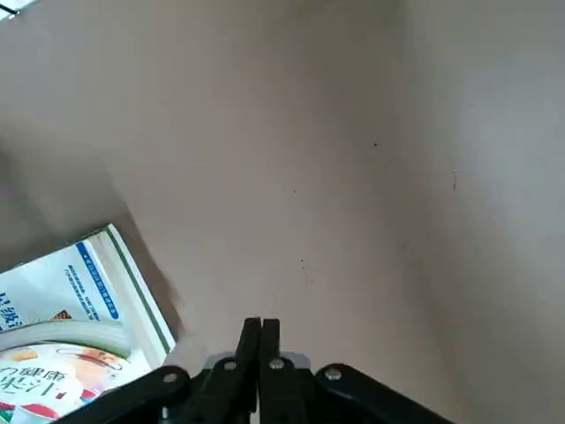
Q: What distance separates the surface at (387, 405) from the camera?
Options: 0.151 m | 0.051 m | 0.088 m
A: 0.088 m
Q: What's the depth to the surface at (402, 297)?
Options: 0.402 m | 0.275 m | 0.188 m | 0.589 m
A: 0.402 m
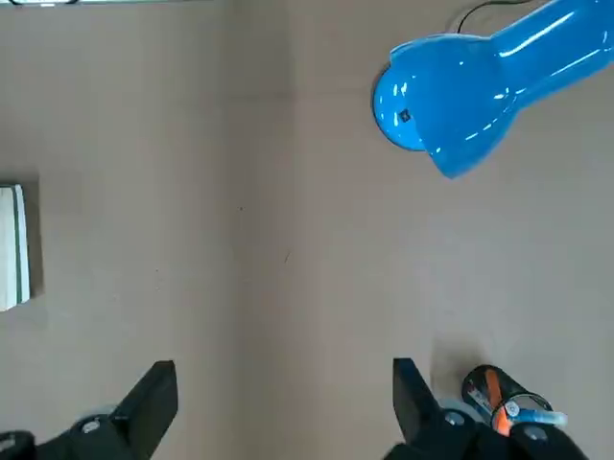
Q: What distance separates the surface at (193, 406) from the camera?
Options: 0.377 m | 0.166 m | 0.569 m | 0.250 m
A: 0.569 m
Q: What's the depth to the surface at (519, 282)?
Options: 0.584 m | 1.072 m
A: 0.584 m
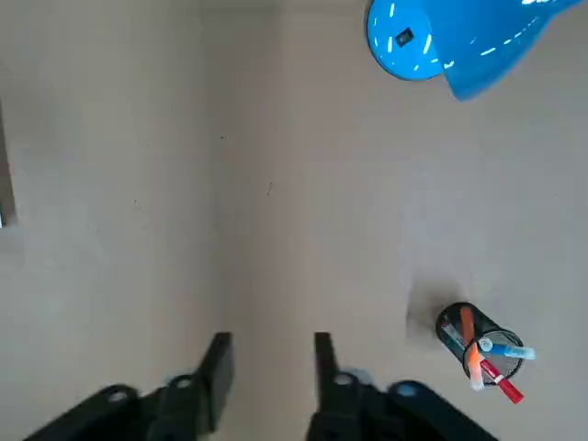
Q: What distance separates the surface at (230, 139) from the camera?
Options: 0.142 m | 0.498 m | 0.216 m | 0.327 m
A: 0.498 m
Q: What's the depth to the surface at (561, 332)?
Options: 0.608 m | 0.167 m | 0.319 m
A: 0.608 m
